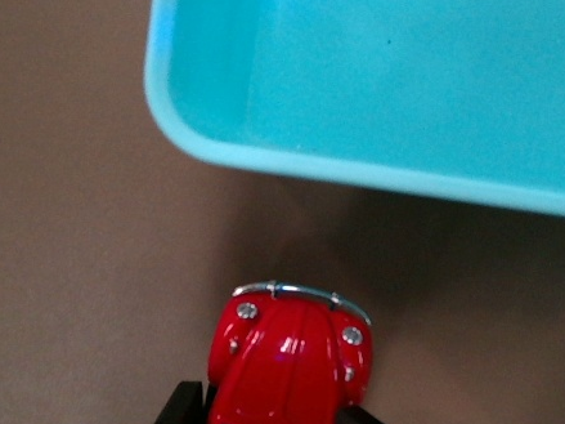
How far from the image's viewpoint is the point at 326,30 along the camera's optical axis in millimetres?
188

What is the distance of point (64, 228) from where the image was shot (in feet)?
0.624

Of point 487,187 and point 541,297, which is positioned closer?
point 487,187

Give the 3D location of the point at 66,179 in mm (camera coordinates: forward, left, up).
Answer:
(190, 80, 12)

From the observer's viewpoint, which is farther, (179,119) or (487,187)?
(487,187)

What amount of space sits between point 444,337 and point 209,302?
0.095 m

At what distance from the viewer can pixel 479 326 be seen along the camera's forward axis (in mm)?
196

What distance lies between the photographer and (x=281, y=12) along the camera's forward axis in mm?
188

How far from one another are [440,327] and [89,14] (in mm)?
179

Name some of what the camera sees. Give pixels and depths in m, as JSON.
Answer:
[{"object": "red beetle toy", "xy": [281, 414], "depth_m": 0.126}]

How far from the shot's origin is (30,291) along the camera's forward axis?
0.191 m

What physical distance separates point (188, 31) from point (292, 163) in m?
0.034

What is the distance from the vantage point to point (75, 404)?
19.3cm

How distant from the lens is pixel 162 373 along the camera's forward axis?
0.193 m

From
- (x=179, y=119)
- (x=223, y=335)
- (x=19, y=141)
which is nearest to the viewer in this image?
(x=179, y=119)

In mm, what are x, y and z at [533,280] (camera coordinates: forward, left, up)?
(196, -102, -28)

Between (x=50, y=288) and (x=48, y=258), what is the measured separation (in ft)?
0.037

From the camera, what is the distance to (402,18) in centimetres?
18.9
